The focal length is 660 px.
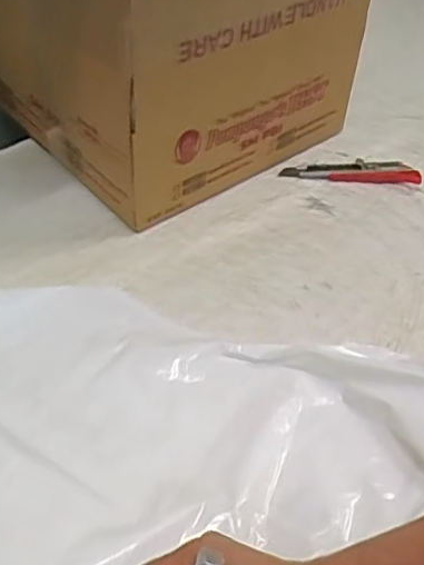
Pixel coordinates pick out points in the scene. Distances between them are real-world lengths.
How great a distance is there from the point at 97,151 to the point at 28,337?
210 mm

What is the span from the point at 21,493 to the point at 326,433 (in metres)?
0.251

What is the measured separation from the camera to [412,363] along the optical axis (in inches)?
23.40

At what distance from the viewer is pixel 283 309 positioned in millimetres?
673

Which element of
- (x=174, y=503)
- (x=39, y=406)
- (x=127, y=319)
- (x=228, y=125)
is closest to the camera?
(x=174, y=503)

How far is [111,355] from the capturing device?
618 millimetres

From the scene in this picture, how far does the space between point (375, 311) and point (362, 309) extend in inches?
0.53

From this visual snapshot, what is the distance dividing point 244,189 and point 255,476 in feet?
1.202

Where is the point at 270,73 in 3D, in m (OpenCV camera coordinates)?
(0.066, -0.234, 0.725)

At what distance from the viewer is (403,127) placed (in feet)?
3.015

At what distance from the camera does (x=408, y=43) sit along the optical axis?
1058mm

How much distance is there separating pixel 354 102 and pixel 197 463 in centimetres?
61.0

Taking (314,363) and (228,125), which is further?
(228,125)

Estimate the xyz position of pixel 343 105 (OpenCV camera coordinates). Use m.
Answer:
(0.174, -0.235, 0.854)

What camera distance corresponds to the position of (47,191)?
0.768m

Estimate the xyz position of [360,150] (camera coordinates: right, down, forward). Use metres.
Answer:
(0.201, -0.179, 0.881)

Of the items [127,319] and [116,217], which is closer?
[127,319]

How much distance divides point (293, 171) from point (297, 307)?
226mm

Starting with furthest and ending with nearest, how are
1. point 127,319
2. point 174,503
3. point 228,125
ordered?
point 228,125, point 127,319, point 174,503

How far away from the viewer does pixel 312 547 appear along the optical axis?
496 mm

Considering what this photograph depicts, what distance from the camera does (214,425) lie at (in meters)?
0.571

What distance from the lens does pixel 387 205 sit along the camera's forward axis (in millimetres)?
797

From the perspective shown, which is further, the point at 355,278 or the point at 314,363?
the point at 355,278
